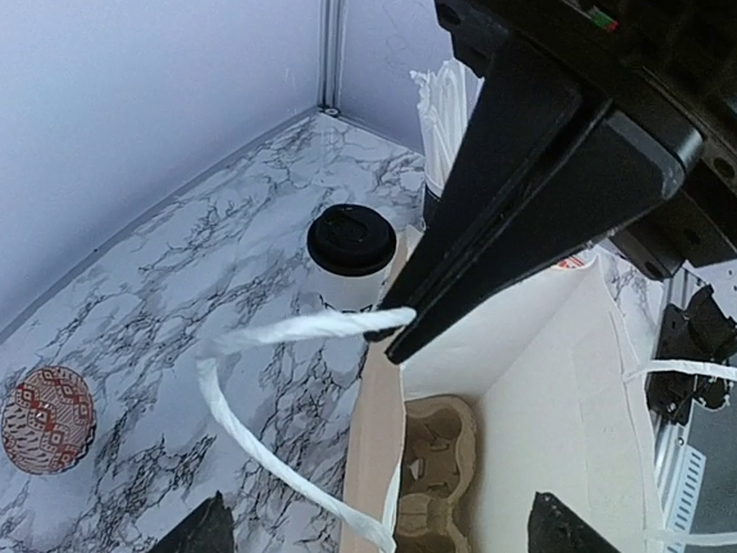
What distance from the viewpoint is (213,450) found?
386 millimetres

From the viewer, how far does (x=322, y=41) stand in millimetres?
751

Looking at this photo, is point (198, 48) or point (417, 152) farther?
point (417, 152)

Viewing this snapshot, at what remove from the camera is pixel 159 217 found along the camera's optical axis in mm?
591

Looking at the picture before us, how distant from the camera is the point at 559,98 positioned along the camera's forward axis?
77 mm

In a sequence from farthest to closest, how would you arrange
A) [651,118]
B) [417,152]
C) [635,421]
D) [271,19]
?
[417,152]
[271,19]
[635,421]
[651,118]

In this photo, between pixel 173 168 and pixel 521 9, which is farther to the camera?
pixel 173 168

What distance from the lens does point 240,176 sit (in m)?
0.659

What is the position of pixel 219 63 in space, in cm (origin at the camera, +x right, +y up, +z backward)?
(-23.0, 33.1, -59.2)

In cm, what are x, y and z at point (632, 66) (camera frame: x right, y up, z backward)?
(5.5, 4.5, -7.2)

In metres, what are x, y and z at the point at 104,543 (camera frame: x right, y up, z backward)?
(-0.257, -0.253, -0.308)

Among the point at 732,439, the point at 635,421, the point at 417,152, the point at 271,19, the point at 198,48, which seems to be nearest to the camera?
the point at 635,421

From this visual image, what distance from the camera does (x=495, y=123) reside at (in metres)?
0.084

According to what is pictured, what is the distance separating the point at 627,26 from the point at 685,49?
0.046 ft

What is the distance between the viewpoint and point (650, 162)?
0.227 ft

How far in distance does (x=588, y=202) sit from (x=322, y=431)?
38.4cm

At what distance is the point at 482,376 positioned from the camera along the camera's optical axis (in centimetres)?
35.6

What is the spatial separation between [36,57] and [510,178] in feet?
1.766

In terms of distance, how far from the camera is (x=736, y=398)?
1.499ft

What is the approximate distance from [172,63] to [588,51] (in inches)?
23.94

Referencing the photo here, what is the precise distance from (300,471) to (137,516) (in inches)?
6.76

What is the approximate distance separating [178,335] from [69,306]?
0.177 meters

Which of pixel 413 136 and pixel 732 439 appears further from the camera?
pixel 413 136
